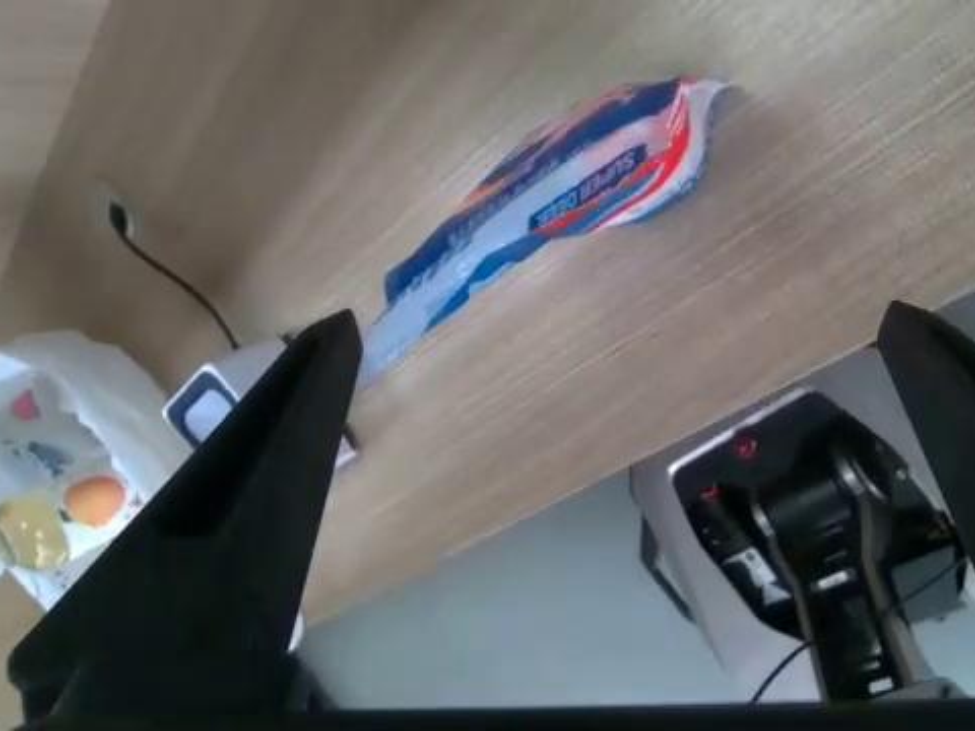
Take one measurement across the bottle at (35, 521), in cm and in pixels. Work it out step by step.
Physical span ≈ 6.1 cm
Edge pixels: (29, 492), (47, 568)
Span in the image = sqrt((47 - 29)^2 + (568 - 492)^2) = 78 px
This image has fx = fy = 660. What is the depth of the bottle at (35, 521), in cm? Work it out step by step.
Depth = focal length * physical span / span in the image = 660 * 6.1 / 78 = 51.6 cm
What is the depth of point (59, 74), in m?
0.469
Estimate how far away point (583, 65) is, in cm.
32.8
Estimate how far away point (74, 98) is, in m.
0.518
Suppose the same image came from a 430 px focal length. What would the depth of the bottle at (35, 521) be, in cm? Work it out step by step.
Depth = focal length * physical span / span in the image = 430 * 6.1 / 78 = 33.6 cm
